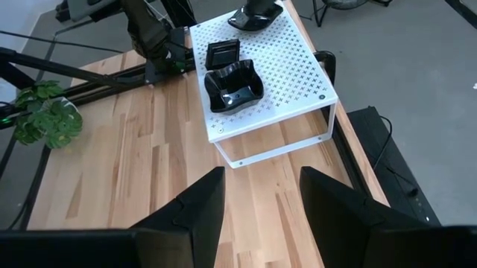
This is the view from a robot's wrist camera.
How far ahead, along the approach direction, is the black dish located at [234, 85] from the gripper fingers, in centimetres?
33.5 cm

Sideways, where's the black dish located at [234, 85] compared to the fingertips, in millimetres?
Left by 27 mm

